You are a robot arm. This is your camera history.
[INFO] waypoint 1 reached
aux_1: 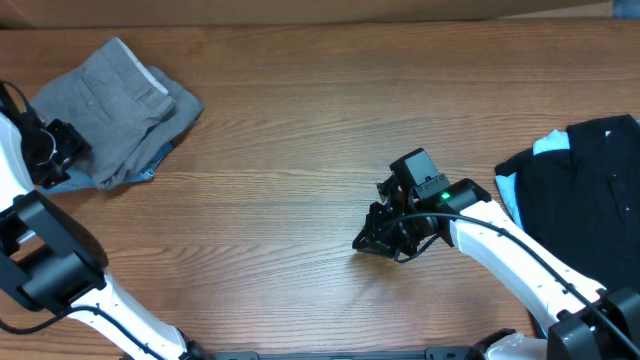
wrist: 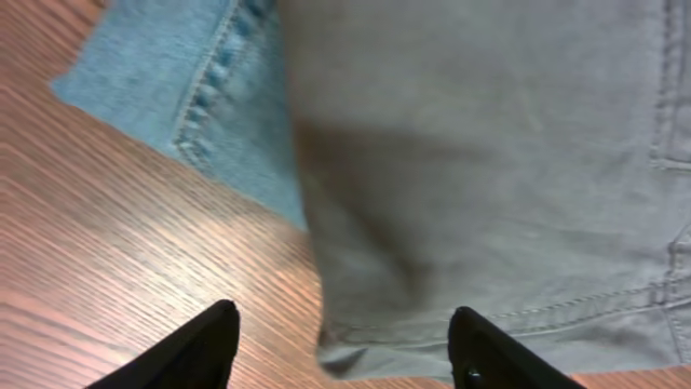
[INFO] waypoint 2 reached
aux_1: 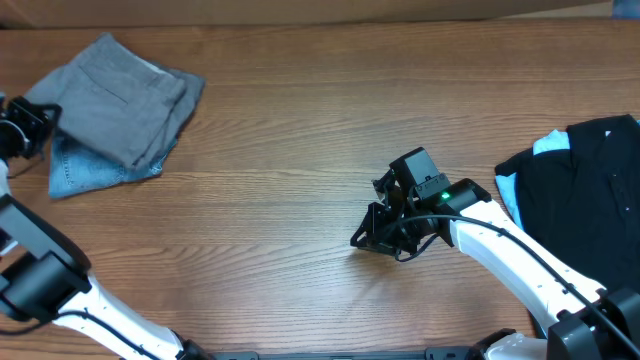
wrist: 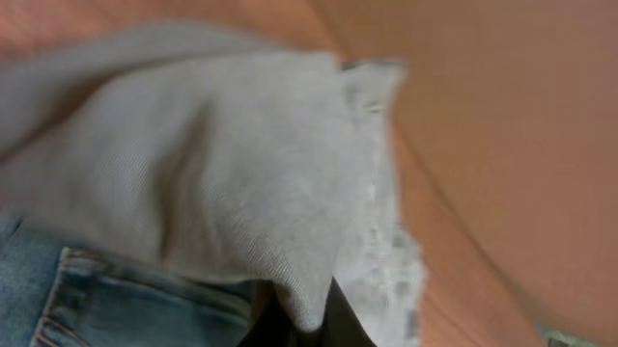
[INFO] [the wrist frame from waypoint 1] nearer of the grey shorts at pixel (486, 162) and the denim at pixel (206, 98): The denim
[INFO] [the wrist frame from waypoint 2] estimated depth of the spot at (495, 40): 27 cm
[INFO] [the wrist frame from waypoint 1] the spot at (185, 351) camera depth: 7 cm
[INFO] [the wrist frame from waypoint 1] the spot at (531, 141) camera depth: 19 cm
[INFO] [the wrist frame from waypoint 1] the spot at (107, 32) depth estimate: 15 cm
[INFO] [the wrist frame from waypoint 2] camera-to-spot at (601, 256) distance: 44 cm
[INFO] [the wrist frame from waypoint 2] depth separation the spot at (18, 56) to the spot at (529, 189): 23 cm
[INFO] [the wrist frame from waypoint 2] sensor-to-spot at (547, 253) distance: 50 cm
